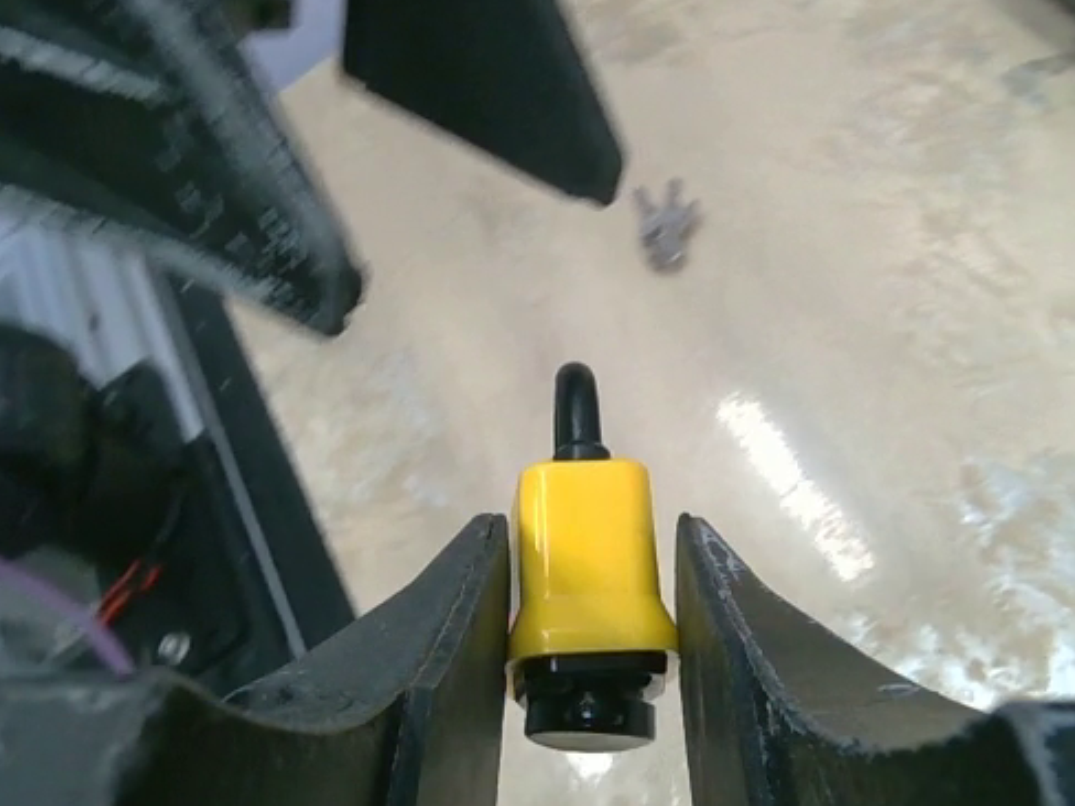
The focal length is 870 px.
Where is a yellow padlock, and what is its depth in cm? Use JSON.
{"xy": [587, 591], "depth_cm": 12.2}
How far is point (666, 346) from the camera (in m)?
0.426
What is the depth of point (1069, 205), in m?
0.394
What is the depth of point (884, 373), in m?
0.388
